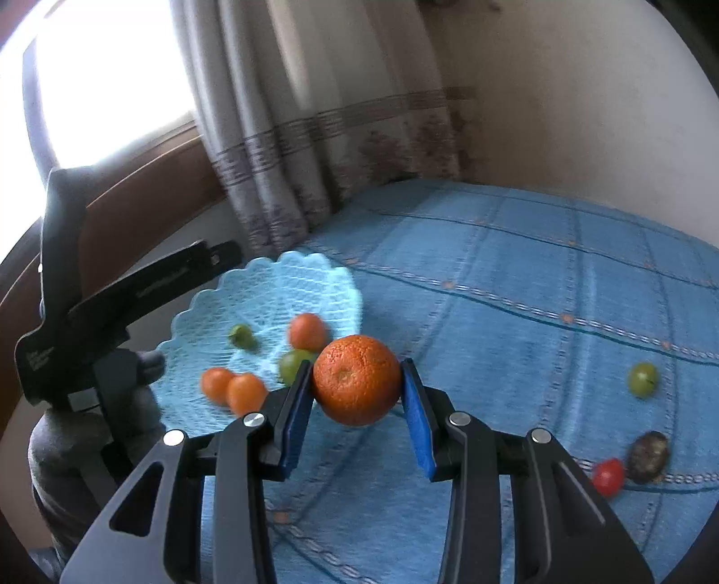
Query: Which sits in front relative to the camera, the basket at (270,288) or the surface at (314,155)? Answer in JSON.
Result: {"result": "basket at (270,288)"}
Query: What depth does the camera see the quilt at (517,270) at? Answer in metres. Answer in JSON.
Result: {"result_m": 0.265}
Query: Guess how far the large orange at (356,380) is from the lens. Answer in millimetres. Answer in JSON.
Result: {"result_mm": 96}
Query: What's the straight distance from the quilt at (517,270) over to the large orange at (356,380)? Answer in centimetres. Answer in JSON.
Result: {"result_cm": 24.7}
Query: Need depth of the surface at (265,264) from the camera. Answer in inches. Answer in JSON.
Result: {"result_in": 12.0}
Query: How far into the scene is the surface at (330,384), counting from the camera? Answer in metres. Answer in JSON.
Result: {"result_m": 0.097}
